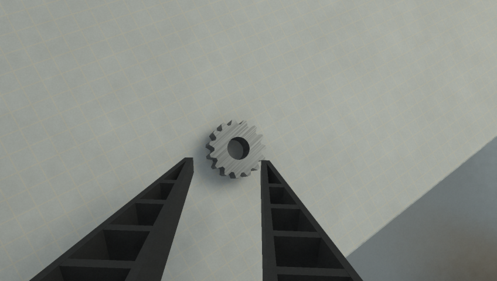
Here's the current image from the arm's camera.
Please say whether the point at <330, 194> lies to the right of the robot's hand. Yes
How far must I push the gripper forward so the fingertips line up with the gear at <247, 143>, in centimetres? The gear at <247, 143> is 3.0 centimetres ahead.
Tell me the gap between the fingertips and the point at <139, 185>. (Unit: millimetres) About 52 millimetres from the point at <139, 185>.
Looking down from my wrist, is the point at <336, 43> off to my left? No
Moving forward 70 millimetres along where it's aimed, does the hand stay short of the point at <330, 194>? No
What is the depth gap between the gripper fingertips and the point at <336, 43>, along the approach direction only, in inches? 3.8 inches along the approach axis.
